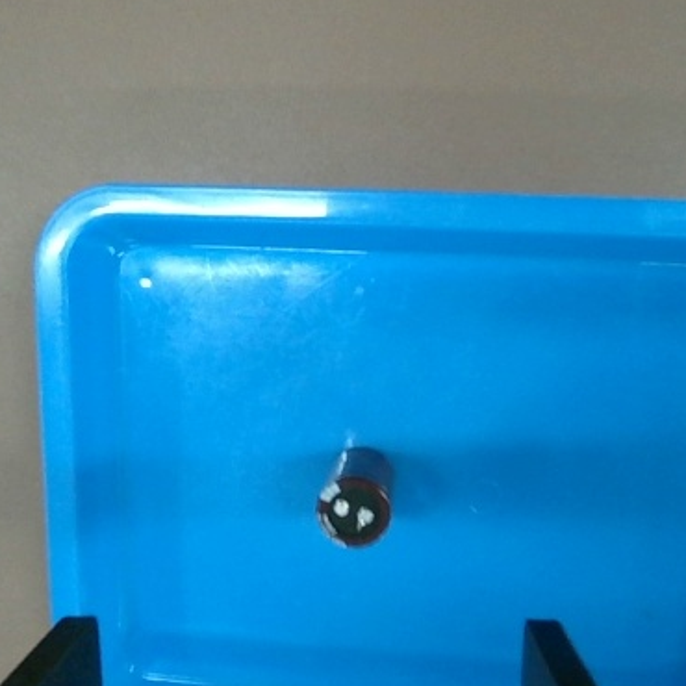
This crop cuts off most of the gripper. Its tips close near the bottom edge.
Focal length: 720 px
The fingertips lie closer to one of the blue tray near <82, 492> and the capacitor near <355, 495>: the capacitor.
